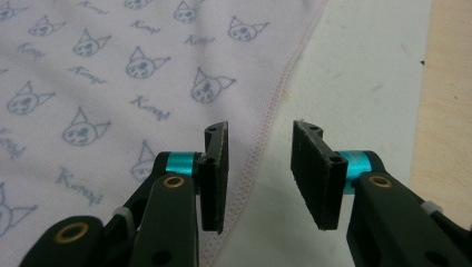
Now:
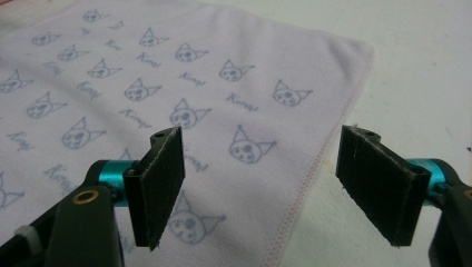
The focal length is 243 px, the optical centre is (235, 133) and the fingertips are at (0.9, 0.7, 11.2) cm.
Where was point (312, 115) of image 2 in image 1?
[269, 47]
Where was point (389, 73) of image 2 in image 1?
out of view
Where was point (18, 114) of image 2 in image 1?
out of view
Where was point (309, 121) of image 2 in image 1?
[266, 54]
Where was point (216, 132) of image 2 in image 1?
[176, 78]
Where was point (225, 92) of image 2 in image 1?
[182, 35]
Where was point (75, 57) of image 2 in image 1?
[11, 15]
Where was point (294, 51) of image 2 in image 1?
out of view
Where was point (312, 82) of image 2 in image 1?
[268, 14]
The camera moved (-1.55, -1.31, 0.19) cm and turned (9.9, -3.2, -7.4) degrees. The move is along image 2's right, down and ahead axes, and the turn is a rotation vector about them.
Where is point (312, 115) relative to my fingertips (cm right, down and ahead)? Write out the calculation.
Match in image 1: (269, 47)
Lens distortion: small
With the camera's turn undone = (269, 47) rotated by (-9.9, 3.2, 7.4) degrees = (289, 97)
Parallax in x = 289 - 312 = -23 px
Pixels from centre = 289 - 235 = 54 px
Depth = (focal length × move right - pixels from centre × move ahead) / parallax = (243 × (-1.55) - 54 × 0.19) / (-23) = (-376.65 - 10.26) / (-23) = -386.91 / (-23) = 16.8 cm
Right of the camera = (x - centre x) × depth / focal length = (312 - 235) × 16.8 / 243 = 5.3 cm
Down from the camera = (y - centre y) × depth / focal length = (115 - 133) × 16.8 / 243 = -1.2 cm
Offset = (right, down, depth) - fingertips = (5.3, -1.2, 16.8) - (0.9, 0.7, 11.2) = (4.4, -1.9, 5.6) cm
Would closing now pinch that exact spot? no
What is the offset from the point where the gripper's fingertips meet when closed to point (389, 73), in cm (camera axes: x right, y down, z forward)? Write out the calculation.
Match in image 1: out of view, so can't triangulate
Depth by eye ≈ 19.9 cm
Right of the camera = (x - centre x) × depth / focal length = (389 - 235) × 19.9 / 243 = 12.6 cm
Down from the camera = (y - centre y) × depth / focal length = (73 - 133) × 19.9 / 243 = -4.9 cm
Offset = (right, down, depth) - fingertips = (12.6, -4.9, 19.9) - (0.9, 0.7, 11.2) = (11.7, -5.6, 8.7) cm
Would closing now pinch that exact spot? no
